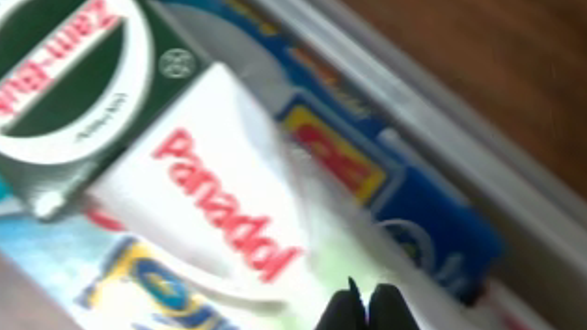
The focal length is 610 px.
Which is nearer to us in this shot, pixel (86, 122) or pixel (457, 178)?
Pixel (86, 122).
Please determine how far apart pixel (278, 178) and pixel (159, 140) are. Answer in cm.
3.4 cm.
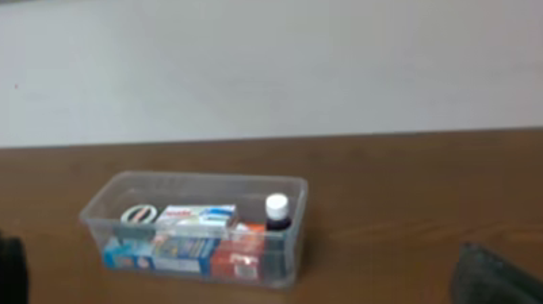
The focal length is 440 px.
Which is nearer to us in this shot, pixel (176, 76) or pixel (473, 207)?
Pixel (473, 207).
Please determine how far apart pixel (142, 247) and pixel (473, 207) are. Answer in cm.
50.7 cm.
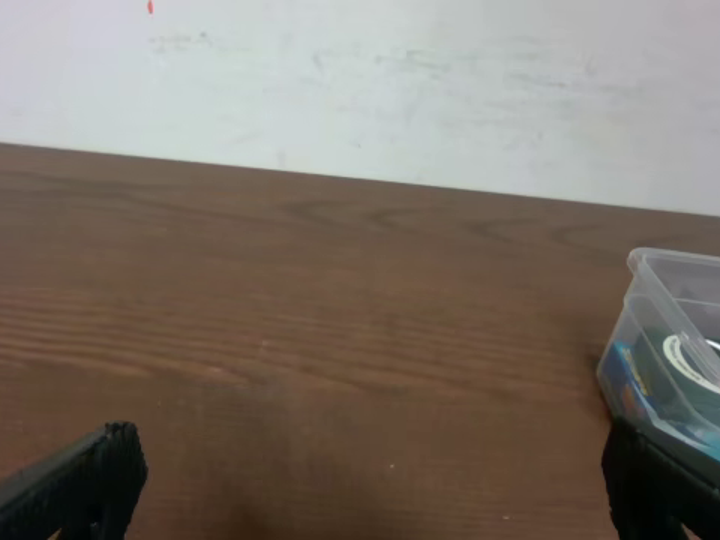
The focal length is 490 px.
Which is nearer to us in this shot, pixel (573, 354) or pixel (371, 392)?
Pixel (371, 392).
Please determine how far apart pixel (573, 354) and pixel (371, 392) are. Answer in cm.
16.8 cm.
